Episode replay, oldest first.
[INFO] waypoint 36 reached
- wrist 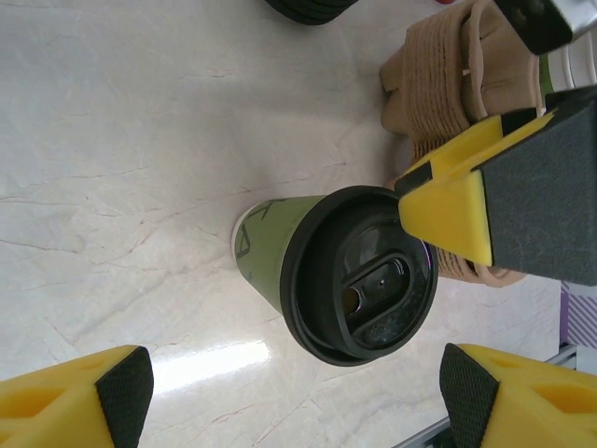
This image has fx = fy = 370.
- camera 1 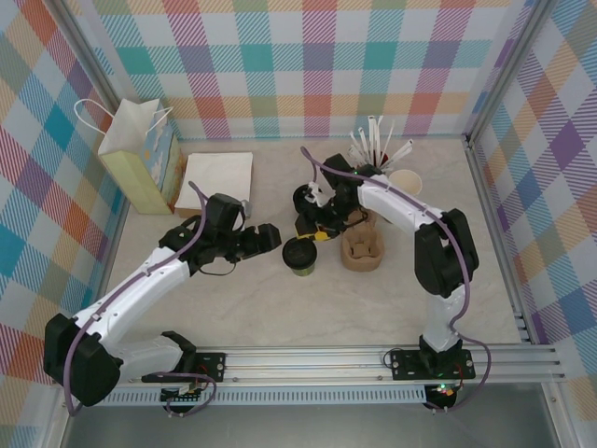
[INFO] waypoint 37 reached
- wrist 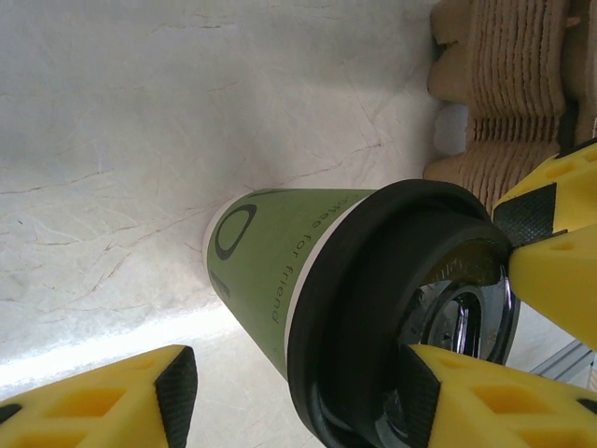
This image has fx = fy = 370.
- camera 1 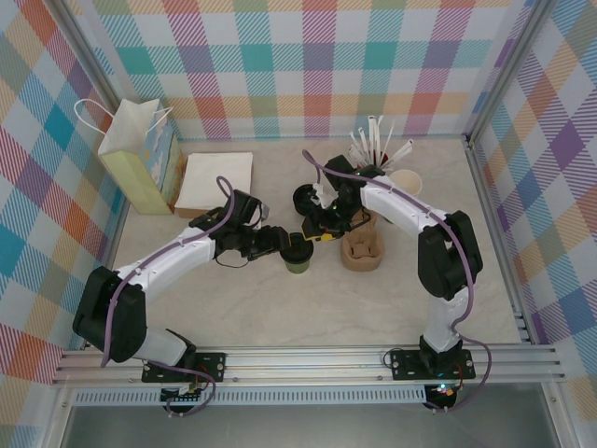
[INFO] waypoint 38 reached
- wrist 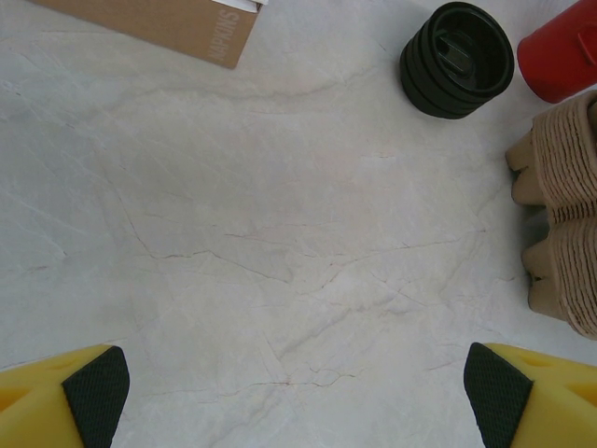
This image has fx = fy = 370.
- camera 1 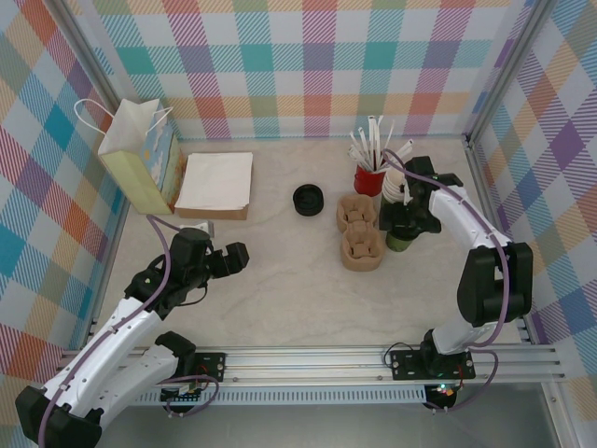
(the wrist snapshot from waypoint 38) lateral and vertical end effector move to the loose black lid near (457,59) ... 0.15 m right, 0.06 m up.
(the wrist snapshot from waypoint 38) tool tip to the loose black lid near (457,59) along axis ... 0.29 m.
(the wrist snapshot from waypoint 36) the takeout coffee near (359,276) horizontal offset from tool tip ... 0.03 m right.
